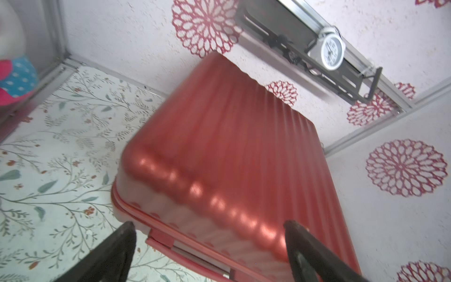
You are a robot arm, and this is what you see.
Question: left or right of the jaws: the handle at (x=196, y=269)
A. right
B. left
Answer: B

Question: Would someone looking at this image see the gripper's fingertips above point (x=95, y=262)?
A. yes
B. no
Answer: A

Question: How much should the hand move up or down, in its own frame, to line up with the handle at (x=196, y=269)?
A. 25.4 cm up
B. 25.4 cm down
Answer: B

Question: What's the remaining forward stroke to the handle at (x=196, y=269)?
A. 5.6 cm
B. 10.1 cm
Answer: B

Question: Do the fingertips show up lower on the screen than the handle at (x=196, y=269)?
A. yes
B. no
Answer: B

